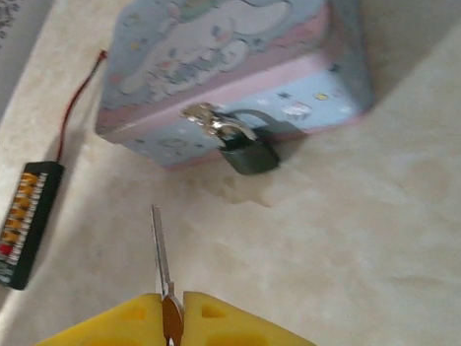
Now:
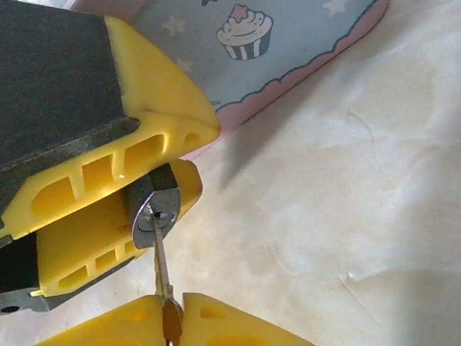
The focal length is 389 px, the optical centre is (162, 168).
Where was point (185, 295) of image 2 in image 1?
on the gripper
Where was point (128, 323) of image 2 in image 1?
on the gripper
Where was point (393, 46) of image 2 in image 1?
[429, 152]
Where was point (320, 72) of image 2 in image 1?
[381, 151]
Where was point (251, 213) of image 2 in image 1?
[332, 229]
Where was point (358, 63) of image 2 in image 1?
[406, 154]
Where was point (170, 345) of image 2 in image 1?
on the gripper
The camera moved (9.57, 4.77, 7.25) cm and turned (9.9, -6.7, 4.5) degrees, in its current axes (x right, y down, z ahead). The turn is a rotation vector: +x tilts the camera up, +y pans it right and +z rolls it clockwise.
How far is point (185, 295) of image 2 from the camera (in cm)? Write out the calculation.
Same point in image 1: it moves with the camera, so can't triangulate
Depth ≈ 8.9 cm
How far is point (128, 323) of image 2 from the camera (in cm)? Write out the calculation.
Same point in image 1: it moves with the camera, so can't triangulate
Depth ≈ 7.6 cm
